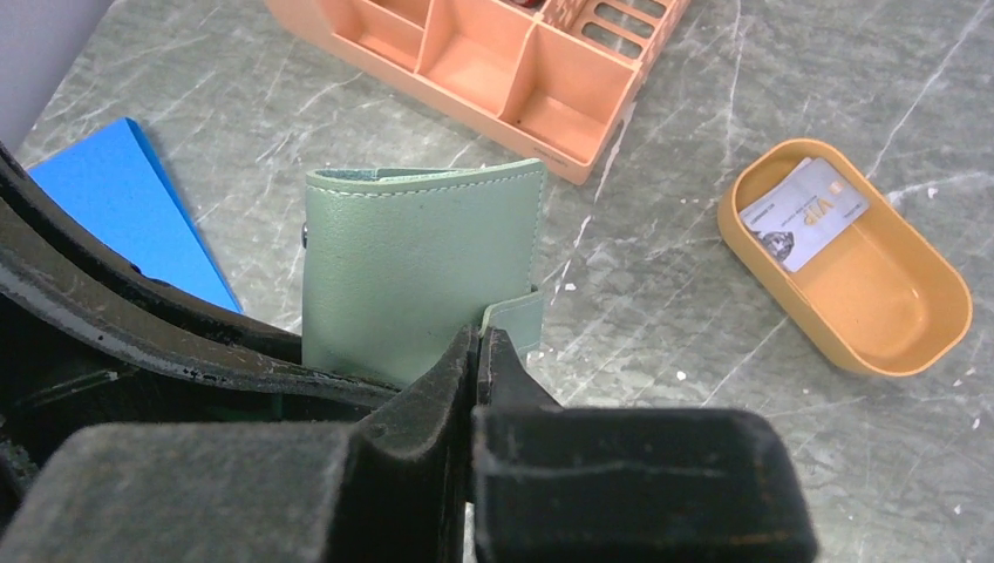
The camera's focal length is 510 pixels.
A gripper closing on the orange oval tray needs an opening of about 11.1 centimetres.
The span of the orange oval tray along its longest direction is 19.2 centimetres.
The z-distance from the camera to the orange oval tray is 38.7 centimetres.
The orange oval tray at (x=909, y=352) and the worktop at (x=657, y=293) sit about 19.4 centimetres from each other.
